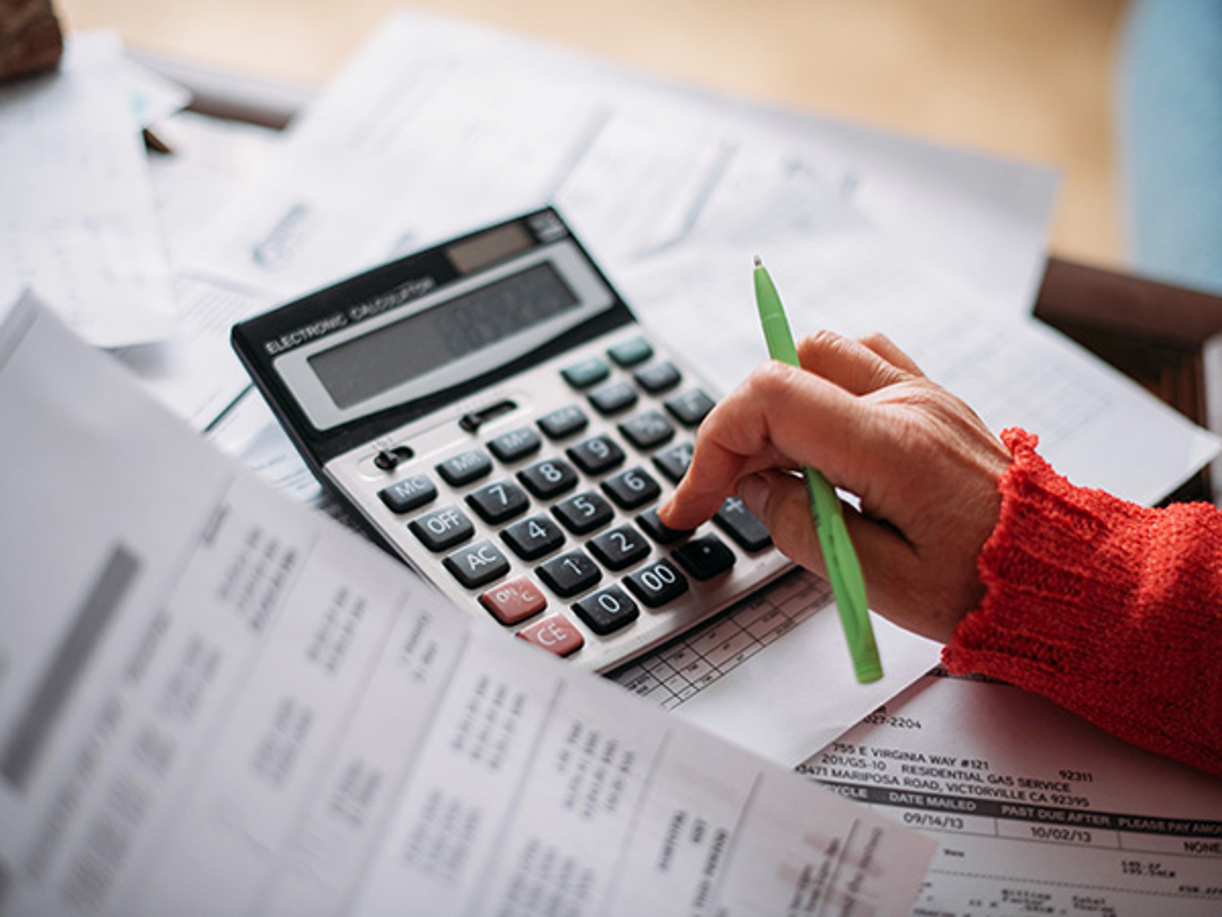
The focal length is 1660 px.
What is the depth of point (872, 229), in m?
0.730
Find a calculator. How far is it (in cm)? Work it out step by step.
Pixel: (510, 441)
Endpoints: (322, 290), (726, 608)
Apparent span = √((726 − 322)² + (608 − 290)²) = 514 px
True span ≈ 17.5 cm
Depth = focal length × true span ÷ apparent span = 1660 × 17.5 ÷ 514 = 56.5 cm
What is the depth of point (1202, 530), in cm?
52.0
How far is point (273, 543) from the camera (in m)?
0.456
